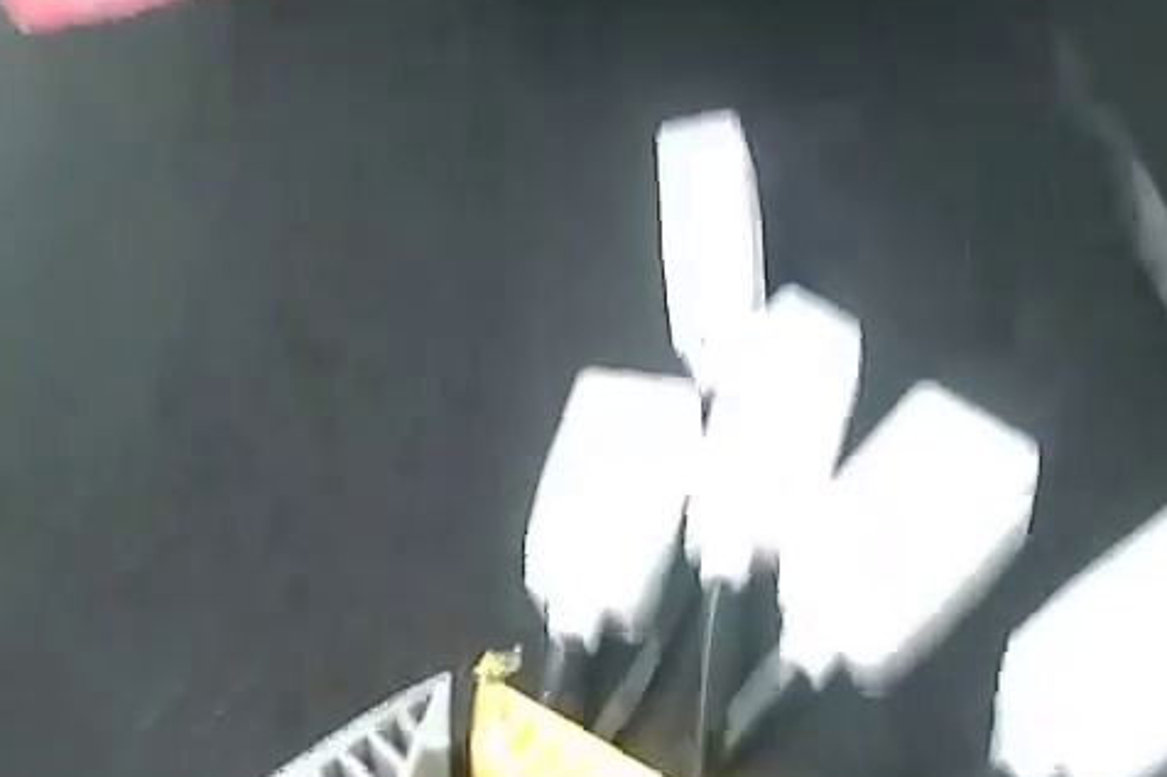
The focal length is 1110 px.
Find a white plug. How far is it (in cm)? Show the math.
Position in the image: (709, 214)
Edges: (662, 255), (762, 246)
Size in the image = √((762 − 662)² + (255 − 246)²) = 100 px
Real size ≈ 2.5 cm
Distance = focal length × real size ÷ size in the image = 1110 × 2.5 ÷ 100 = 27.8 cm
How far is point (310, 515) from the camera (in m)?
0.286
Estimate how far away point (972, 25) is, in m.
0.322
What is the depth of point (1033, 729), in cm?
21.4
